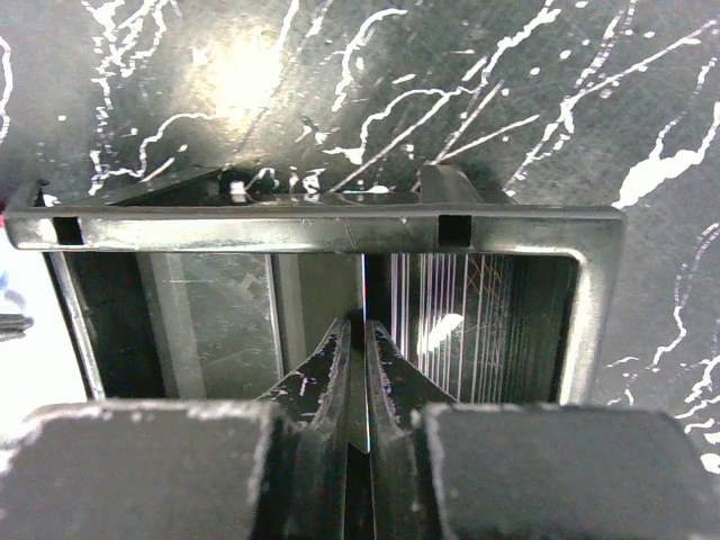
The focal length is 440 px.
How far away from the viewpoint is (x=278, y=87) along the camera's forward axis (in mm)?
160

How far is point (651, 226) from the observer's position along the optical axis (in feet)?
0.535

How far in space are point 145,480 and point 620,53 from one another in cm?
17.5

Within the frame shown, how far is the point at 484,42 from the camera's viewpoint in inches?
5.82

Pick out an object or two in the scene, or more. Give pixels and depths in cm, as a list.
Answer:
- black tray [338,230]: 9.9 cm
- thin credit card [363,293]: 17.5 cm

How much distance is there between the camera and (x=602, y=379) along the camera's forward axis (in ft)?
0.614

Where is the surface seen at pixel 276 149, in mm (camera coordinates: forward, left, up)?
(168, 34, 48)

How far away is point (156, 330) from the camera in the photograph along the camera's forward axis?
0.636ft

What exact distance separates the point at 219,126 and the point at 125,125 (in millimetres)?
39

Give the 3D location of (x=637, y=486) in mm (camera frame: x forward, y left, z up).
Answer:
(31, -19, -15)

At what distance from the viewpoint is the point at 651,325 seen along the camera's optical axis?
0.177 m

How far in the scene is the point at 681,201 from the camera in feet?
0.521

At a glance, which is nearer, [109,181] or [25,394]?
[109,181]

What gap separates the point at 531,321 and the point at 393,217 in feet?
0.258

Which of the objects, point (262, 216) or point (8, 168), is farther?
point (8, 168)

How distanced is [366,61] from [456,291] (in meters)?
0.091

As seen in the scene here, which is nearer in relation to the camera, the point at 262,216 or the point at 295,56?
the point at 262,216

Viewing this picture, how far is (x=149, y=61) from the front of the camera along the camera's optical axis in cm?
16.2
